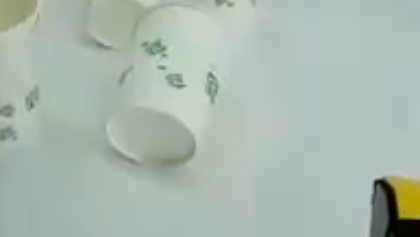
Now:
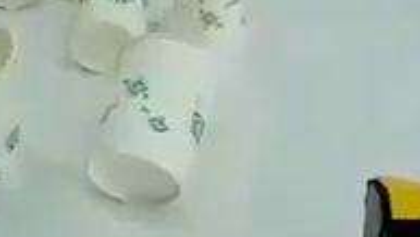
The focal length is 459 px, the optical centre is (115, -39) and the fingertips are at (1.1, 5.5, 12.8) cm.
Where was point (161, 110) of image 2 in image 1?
[178, 68]
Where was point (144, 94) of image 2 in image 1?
[162, 54]
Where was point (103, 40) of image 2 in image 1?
[119, 14]
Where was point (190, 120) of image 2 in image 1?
[205, 81]
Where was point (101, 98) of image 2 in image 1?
[117, 66]
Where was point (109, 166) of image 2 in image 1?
[126, 124]
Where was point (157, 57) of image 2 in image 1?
[173, 23]
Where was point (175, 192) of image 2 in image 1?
[189, 152]
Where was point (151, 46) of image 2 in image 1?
[166, 14]
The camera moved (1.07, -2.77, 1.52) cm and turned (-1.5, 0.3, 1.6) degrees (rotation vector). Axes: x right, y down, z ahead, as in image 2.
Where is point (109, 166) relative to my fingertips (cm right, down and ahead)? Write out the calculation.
Match in image 1: (126, 124)
Lens distortion: too large to triangulate
Estimated depth: about 22.8 cm
Right of the camera: about -0.3 cm
Down from the camera: about 10.9 cm
From the fingertips = (right, down, depth) - fingertips = (-0.3, 10.9, 22.8) - (1.1, 5.5, 12.8) = (-1.4, 5.4, 10.0) cm
Is that point where the fingertips would close? no
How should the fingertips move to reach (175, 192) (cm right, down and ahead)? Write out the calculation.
Match in image 1: (189, 152)
Lens distortion: too large to triangulate
Estimated depth: about 22.5 cm
Right of the camera: about 3.2 cm
Down from the camera: about 12.5 cm
From the fingertips = (right, down, depth) - fingertips = (3.2, 12.5, 22.5) - (1.1, 5.5, 12.8) = (2.1, 7.0, 9.7) cm
Is that point where the fingertips would close? no
